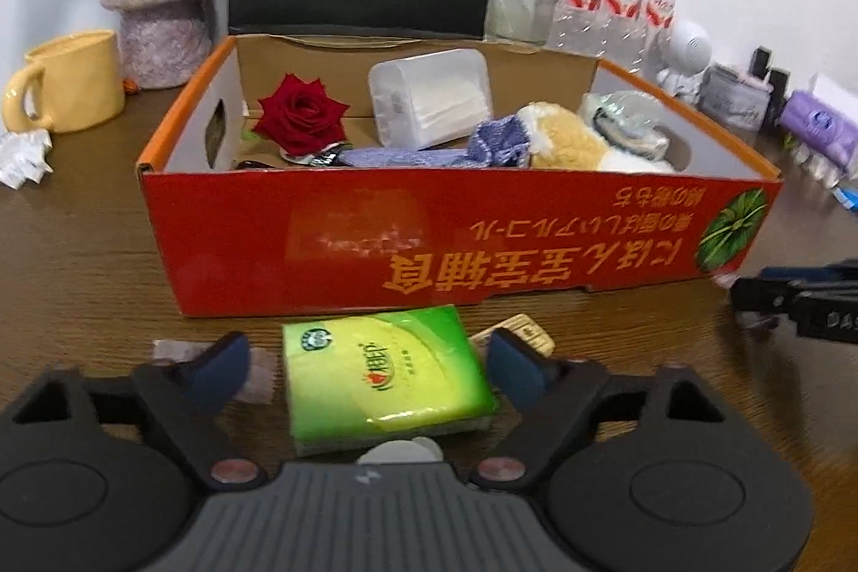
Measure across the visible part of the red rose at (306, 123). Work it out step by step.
Real span ≈ 5.0 cm
Endpoints: (274, 94), (330, 144)
Span in pixels = √((330 − 274)² + (144 − 94)²) = 75 px
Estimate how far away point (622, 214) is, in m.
0.17
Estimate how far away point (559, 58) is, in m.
0.36
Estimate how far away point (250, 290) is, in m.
0.17
